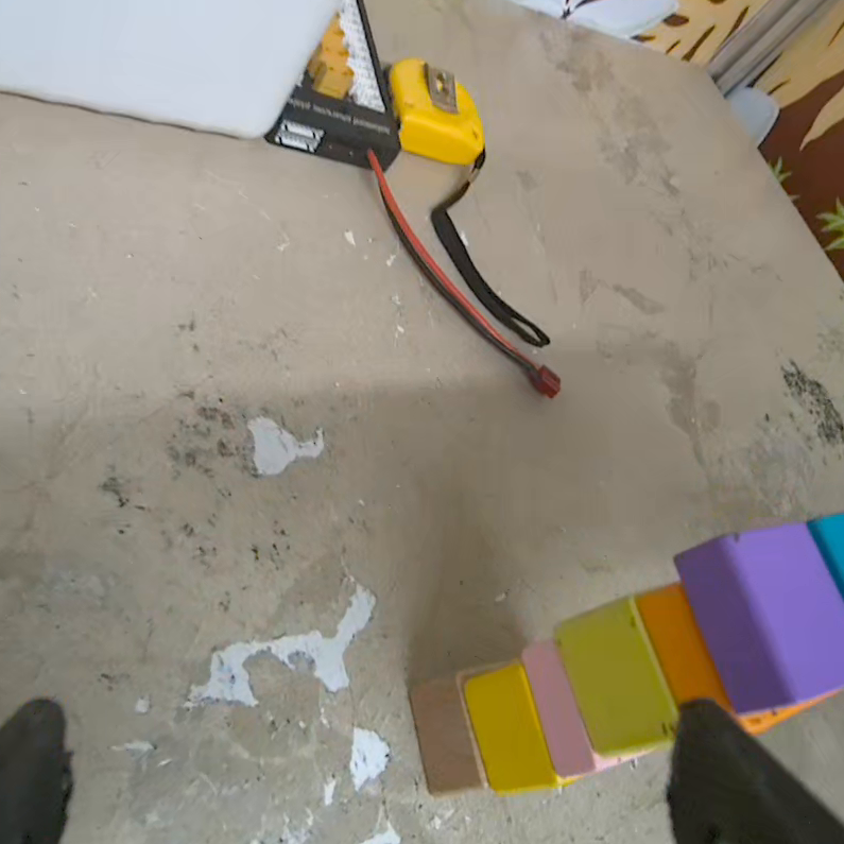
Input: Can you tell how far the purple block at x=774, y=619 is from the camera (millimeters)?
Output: approximately 136 millimeters
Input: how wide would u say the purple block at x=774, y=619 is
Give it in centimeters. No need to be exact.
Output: approximately 3 centimeters
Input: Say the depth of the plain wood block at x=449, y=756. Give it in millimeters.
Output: approximately 217 millimeters
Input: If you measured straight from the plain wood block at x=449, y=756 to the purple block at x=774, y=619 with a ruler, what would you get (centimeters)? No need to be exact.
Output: approximately 12 centimeters
